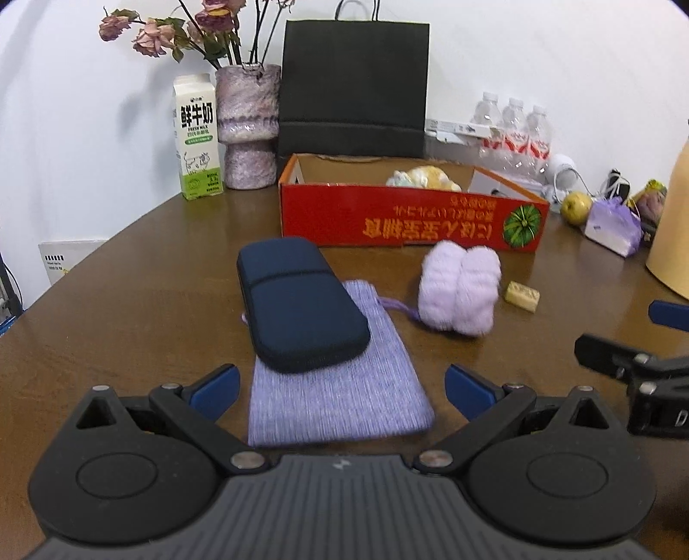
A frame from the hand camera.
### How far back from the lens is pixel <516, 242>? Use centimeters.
36 cm

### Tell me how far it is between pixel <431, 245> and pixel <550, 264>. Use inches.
6 in

